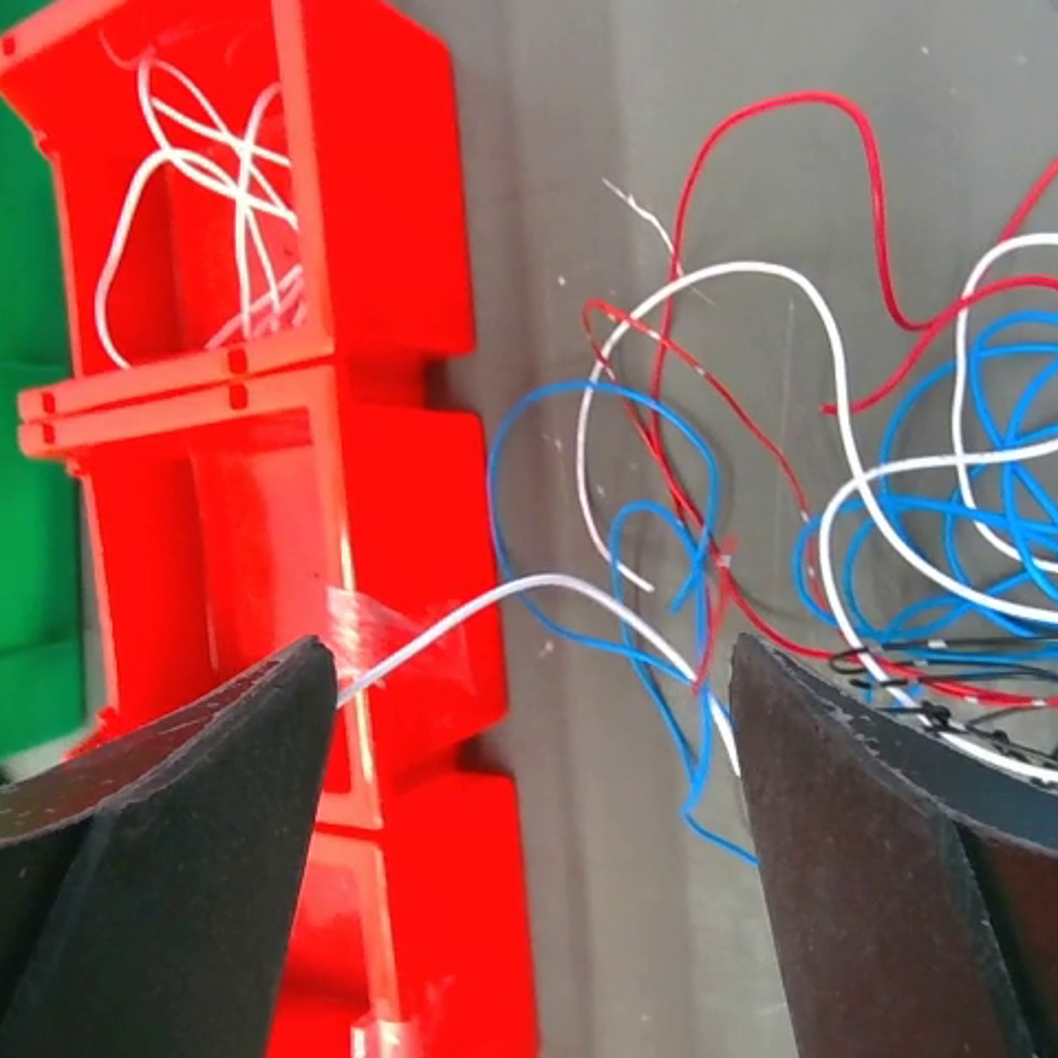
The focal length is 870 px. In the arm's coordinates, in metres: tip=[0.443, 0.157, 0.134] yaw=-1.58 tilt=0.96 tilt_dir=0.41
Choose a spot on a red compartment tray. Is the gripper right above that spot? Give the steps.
Red compartment tray: at (364, 111)
Going straight down, the gripper lands at: (738, 599)
Error right in the image ≈ -0.086 m
Error up in the image ≈ 0.133 m
Image right, in the arm's axes = (cos(yaw), sin(yaw)) = (cos(-1.58), sin(-1.58)) = (-0.009, -1.000)
Image up, in the arm's axes = (-sin(yaw), cos(yaw)) = (1.000, -0.009)
Move = error right × image right + error up × image up = -0.086 × (-0.009, -1.000) + 0.133 × (1.000, -0.009) = (0.134, 0.085) m
New position = tip + move = (0.443, 0.157) + (0.134, 0.085) = (0.577, 0.242) m
Distance to move = √(0.134² + 0.085²) = 0.159 m
Lined up (within 0.02 m)? 0.159 ≥ 0.02, so no
